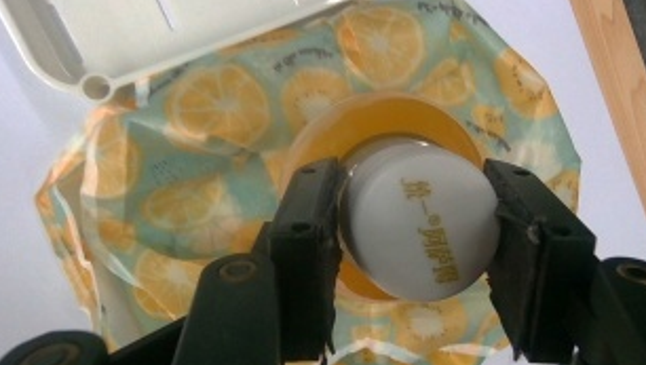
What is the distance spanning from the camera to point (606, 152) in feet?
1.21

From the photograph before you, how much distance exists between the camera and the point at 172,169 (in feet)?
0.82

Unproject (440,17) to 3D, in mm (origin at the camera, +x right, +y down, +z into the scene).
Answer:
(66, -92, 251)

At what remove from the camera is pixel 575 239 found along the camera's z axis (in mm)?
72

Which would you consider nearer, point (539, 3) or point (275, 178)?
point (275, 178)

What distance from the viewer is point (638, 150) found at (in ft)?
1.31

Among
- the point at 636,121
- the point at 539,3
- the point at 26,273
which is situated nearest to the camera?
the point at 26,273

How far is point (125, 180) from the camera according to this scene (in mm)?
239

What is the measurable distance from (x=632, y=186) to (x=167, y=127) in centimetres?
37.9

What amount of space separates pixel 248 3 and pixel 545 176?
210mm

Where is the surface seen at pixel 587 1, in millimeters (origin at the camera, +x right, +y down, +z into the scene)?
(232, -160, 379)

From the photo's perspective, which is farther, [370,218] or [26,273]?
[26,273]

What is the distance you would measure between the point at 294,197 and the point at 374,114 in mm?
53

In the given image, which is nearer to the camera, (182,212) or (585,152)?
(182,212)

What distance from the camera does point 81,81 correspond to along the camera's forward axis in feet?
0.80

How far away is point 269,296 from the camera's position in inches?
2.62

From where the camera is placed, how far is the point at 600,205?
1.217 ft

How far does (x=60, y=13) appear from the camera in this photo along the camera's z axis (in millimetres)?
273

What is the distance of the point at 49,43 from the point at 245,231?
0.15m

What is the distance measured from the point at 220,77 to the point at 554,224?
18.2cm

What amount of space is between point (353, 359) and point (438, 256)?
19.6cm

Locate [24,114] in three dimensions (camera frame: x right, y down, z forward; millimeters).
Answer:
(-167, -38, 273)

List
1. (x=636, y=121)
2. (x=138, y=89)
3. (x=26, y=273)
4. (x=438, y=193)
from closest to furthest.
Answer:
(x=438, y=193) < (x=138, y=89) < (x=26, y=273) < (x=636, y=121)
